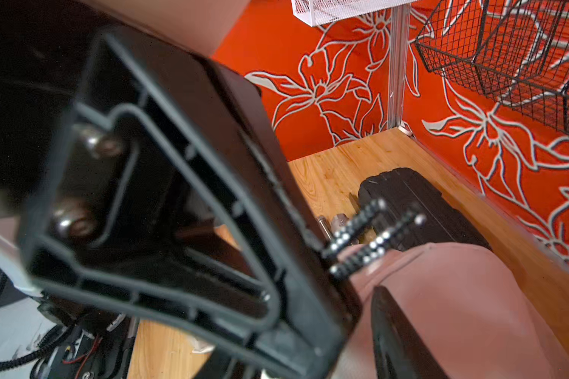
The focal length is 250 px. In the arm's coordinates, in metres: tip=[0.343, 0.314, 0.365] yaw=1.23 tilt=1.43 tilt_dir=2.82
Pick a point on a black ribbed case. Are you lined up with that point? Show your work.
Black ribbed case: pixel (416, 203)
Where the gripper would land if lowered vertically: below the image
Error right in the image: about 0.151 m
Error up in the image: about 0.303 m
Image right, in the arm's axes = (cos(yaw), sin(yaw)) = (cos(1.23), sin(1.23)) = (0.334, 0.942)
Image up, in the arm's axes = (-sin(yaw), cos(yaw)) = (-0.942, 0.334)
Move = error right * image right + error up * image up = 0.151 * (0.334, 0.942) + 0.303 * (-0.942, 0.334) = (-0.235, 0.243) m
Target = tip + move = (0.343, 0.314) + (-0.235, 0.243) = (0.108, 0.557) m
Distance to move = sqrt((-0.235)^2 + 0.243^2) = 0.338 m
Lined up (within 0.02 m)? 0.338 >= 0.02, so no
